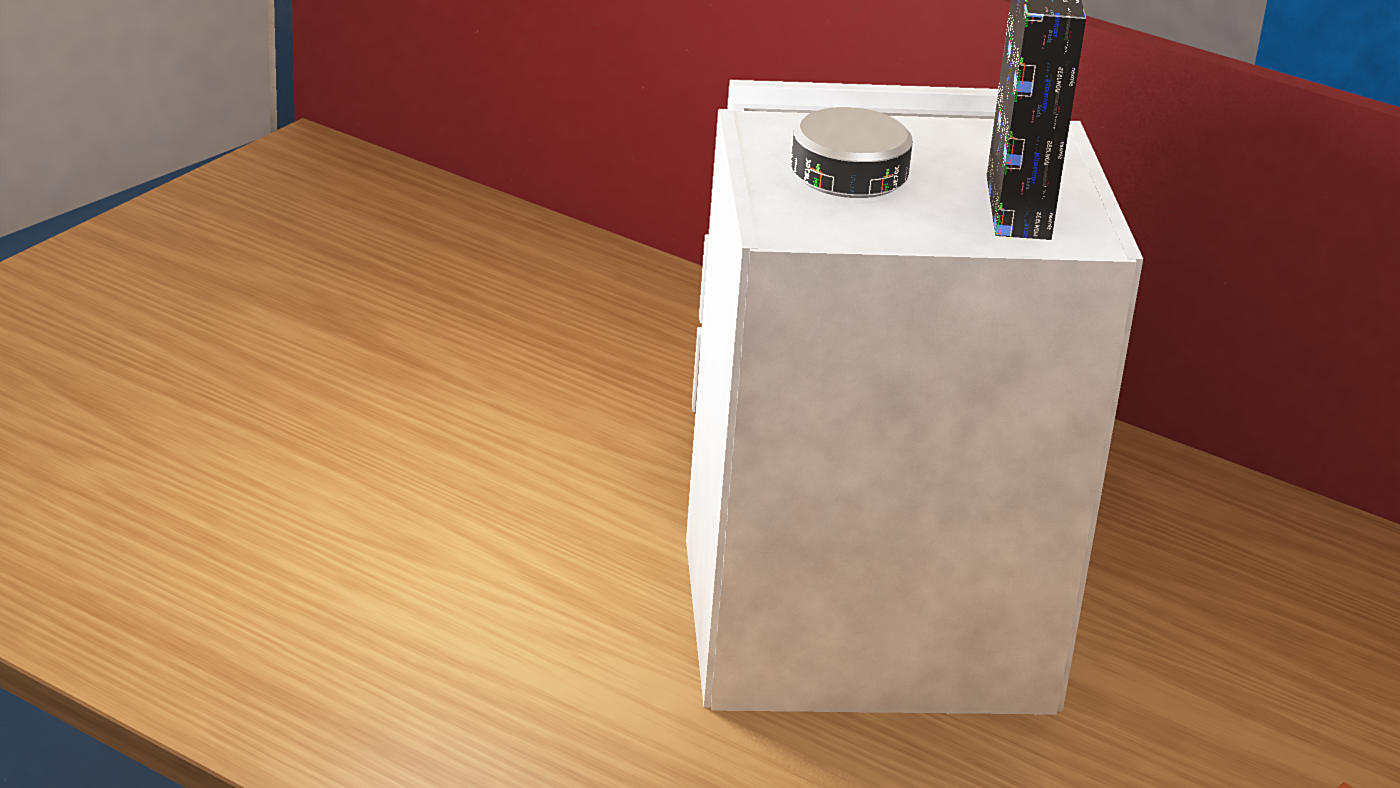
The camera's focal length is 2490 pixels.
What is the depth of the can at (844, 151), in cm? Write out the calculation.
True span ≈ 8.4 cm
Edges: (792, 146), (910, 159)
Span in the image = √((910 − 792)² + (159 − 146)²) = 119 px
Depth = focal length × true span ÷ span in the image = 2490 × 8.4 ÷ 119 = 175.8 cm
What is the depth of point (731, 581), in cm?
181.5
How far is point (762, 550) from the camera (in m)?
1.803
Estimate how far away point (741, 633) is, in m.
1.840
